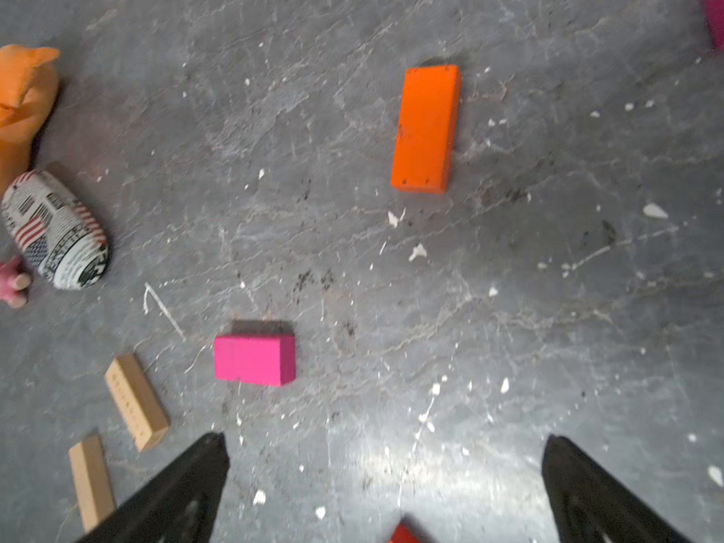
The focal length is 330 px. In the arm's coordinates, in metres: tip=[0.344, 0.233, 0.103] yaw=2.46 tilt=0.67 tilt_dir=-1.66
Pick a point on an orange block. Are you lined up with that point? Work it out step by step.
Orange block: at (426, 130)
Spot straight below the gripper: (460, 376)
Gap right in the image ≈ -0.013 m
Gap up in the image ≈ 0.124 m
Image right, in the arm's axes = (cos(yaw), sin(yaw)) = (cos(2.46), sin(2.46)) = (-0.777, 0.630)
Image up, in the arm's axes = (-sin(yaw), cos(yaw)) = (-0.630, -0.777)
Move = gap right × image right + gap up × image up = -0.013 × (-0.777, 0.630) + 0.124 × (-0.630, -0.777) = (-0.068, -0.105) m
Target = tip + move = (0.344, 0.233) + (-0.068, -0.105) = (0.276, 0.128) m
Length of the move = √((-0.068)² + (-0.105)²) = 0.125 m
Lined up (within 0.02 m)? 0.125 ≥ 0.02, so no
